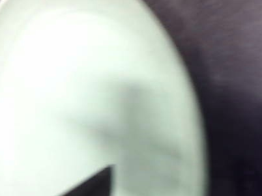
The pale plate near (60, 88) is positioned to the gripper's left.
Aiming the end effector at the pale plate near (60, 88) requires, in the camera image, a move up.
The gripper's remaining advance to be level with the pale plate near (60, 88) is 6.6 centimeters.
